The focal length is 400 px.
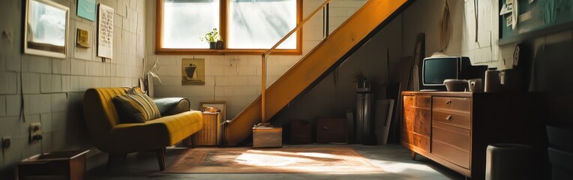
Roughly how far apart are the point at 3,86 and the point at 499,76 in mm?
3693

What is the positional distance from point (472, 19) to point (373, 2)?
131cm

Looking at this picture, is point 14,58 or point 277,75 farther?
point 277,75

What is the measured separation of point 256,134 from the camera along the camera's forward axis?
5.34m

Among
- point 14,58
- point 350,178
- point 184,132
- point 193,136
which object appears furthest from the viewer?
point 193,136

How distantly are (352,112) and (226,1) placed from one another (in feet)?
8.47

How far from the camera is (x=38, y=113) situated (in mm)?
3348

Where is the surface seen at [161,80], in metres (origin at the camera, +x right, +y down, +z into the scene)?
(-1.92, -0.14, 6.16)

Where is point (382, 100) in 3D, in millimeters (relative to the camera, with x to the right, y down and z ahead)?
(1398, 158, 5816)

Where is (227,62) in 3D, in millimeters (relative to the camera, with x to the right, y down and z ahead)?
(-910, -423, 6199)

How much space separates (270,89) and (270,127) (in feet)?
1.68

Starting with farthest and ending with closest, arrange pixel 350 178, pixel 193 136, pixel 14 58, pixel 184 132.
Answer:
pixel 193 136 → pixel 184 132 → pixel 350 178 → pixel 14 58

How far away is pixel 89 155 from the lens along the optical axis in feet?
13.7

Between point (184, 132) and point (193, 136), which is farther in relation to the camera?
point (193, 136)

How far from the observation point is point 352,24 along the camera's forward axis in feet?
17.1

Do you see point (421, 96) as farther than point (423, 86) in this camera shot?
No

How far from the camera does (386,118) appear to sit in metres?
5.77

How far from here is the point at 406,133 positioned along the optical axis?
448 centimetres

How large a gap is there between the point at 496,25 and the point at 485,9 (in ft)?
1.04

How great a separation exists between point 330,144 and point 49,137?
358 cm

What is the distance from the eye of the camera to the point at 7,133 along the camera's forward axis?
2.94 m

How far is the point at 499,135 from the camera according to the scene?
3.02 m

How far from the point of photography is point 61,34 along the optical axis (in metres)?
3.62
